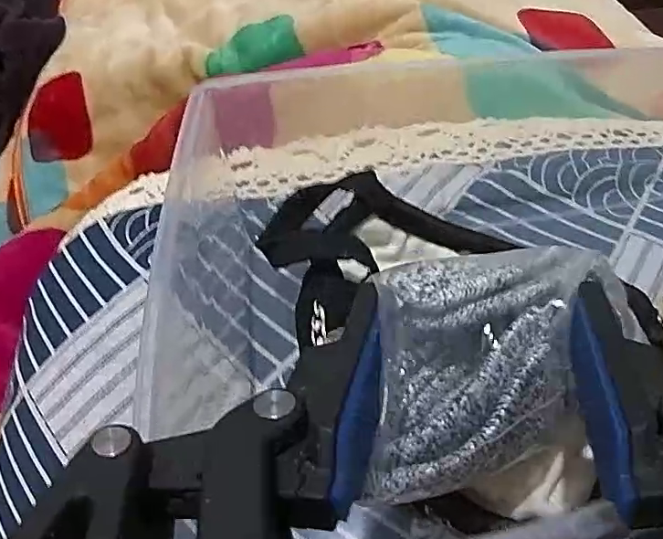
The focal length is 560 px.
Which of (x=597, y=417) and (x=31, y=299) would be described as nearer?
(x=597, y=417)

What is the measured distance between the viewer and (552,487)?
0.433 ft

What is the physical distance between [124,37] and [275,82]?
0.420 meters

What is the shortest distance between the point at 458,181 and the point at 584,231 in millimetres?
60

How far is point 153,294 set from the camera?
0.413 feet

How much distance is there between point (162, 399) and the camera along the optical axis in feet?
0.373

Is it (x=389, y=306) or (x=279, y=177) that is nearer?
(x=389, y=306)

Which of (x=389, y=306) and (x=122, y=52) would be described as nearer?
(x=389, y=306)

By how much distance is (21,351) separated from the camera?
21.9 cm

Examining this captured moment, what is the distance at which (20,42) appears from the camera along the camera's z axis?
52.4 centimetres

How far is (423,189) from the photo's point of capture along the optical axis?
0.241 m

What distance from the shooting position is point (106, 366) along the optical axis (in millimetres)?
200

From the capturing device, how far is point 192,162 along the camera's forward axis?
16.0 centimetres

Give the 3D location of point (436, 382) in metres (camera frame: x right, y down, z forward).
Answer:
(0.022, 0.025, 0.119)

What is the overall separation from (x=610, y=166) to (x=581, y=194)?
0.079ft

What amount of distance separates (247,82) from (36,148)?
1.391ft

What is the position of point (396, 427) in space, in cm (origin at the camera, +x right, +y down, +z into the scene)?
(1.2, 3.4, 11.7)
